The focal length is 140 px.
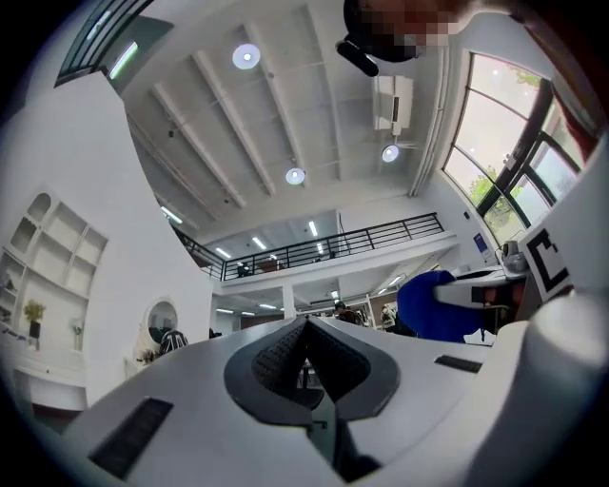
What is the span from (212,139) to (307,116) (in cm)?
304.5

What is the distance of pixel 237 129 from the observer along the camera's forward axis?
3.334 metres

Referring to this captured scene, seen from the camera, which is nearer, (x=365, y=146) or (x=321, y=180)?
(x=365, y=146)

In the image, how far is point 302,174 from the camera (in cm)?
363.8

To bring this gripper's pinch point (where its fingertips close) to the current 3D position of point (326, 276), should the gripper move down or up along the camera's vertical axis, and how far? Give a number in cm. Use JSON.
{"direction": "down", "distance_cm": 71.4}

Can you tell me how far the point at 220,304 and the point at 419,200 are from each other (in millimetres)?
8943

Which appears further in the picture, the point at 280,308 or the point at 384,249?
the point at 280,308

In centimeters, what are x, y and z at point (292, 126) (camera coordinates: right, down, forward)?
(-35.0, -358.2, 353.0)

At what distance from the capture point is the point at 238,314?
233.83 inches

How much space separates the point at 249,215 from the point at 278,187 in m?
1.575

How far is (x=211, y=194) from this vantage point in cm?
500.8

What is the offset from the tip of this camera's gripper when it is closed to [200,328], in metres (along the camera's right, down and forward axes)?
(-1.673, 1.263, 1.717)

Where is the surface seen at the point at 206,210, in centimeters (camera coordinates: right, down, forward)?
(-415.3, -152.2, 531.1)

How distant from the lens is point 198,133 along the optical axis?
10.586ft

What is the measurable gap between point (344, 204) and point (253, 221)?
3420mm

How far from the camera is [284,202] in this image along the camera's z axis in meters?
5.323

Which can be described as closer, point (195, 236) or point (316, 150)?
point (316, 150)

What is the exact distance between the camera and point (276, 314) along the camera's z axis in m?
6.026

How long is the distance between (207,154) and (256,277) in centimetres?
437.4

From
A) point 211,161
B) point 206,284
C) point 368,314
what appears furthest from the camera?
point 211,161

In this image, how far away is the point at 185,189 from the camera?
4.424 metres

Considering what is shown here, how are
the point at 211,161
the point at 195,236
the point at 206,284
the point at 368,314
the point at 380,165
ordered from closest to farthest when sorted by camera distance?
the point at 206,284 < the point at 368,314 < the point at 211,161 < the point at 380,165 < the point at 195,236

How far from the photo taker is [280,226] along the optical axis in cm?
600.4

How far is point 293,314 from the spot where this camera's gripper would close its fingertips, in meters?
3.665

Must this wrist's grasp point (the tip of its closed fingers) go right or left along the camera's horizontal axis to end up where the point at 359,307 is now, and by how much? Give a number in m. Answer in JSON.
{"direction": "right", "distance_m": 1.369}

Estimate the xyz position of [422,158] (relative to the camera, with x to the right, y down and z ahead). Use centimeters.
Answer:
(375.1, -280.3, 337.0)

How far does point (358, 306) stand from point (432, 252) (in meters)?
2.616
